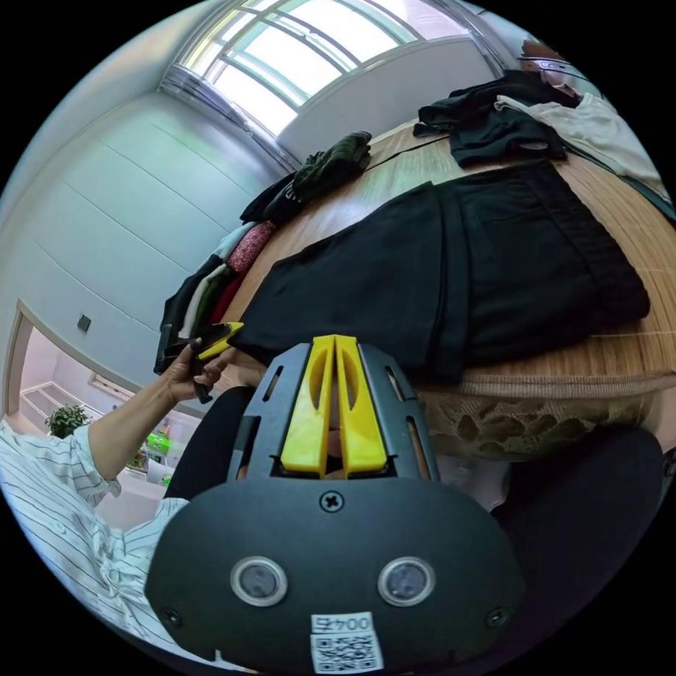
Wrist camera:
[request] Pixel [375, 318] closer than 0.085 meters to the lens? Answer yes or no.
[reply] No.
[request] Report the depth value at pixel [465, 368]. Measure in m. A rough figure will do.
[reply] 0.13
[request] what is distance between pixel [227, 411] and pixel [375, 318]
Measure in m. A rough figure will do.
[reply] 0.31
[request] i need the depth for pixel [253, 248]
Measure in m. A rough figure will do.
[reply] 0.82
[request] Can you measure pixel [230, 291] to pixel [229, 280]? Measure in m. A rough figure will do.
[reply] 0.05
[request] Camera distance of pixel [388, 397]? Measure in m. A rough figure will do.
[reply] 0.08
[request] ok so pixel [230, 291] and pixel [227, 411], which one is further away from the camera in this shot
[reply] pixel [230, 291]
